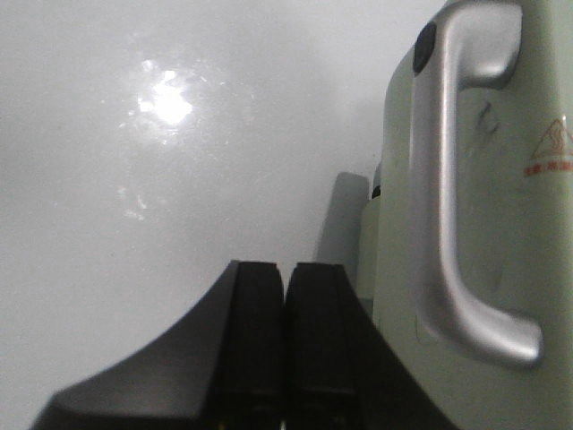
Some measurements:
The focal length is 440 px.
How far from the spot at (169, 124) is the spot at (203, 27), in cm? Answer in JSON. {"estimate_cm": 10.4}
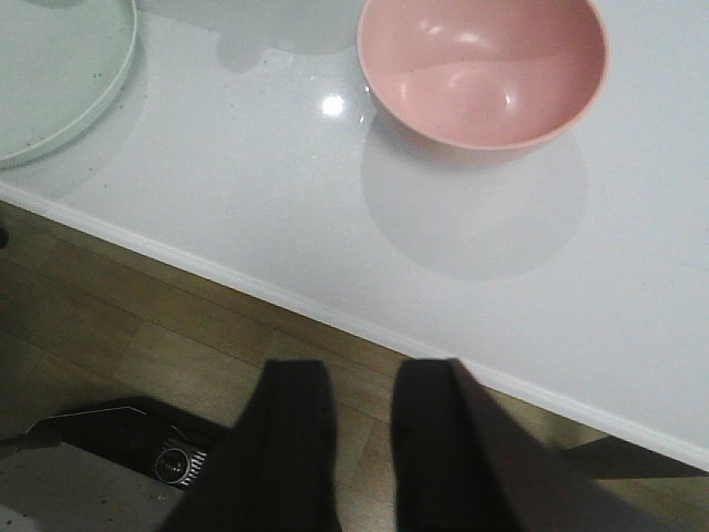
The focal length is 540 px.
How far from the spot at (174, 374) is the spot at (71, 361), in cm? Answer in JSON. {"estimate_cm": 21.4}
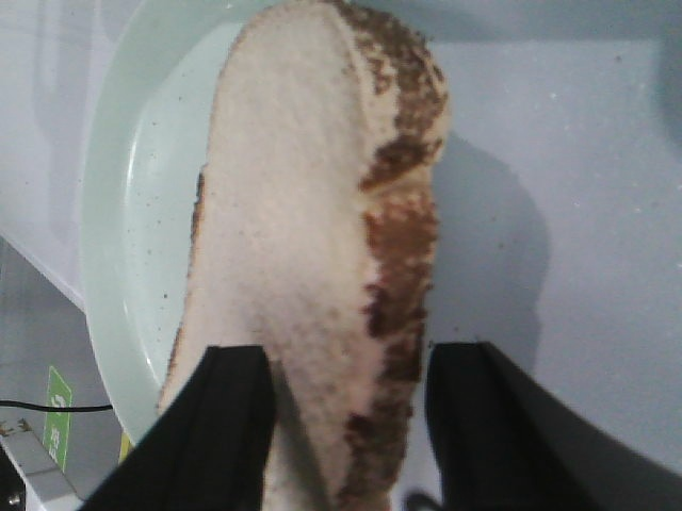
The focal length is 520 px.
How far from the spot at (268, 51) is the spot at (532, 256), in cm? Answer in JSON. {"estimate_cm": 8.3}
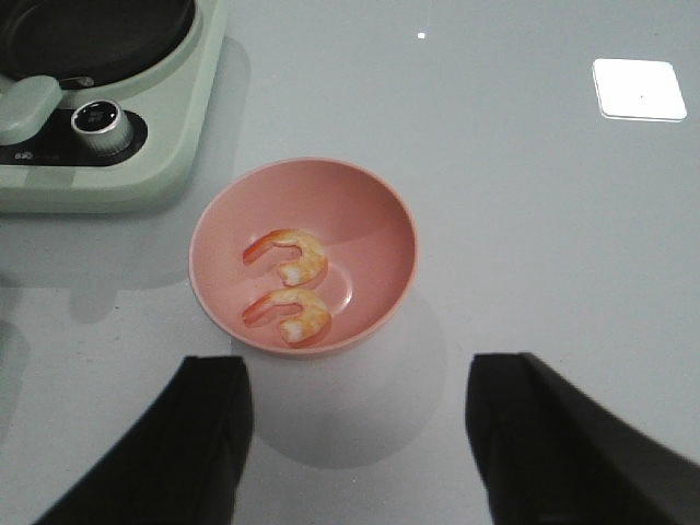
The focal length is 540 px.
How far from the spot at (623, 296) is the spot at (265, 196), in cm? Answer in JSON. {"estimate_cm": 24.7}
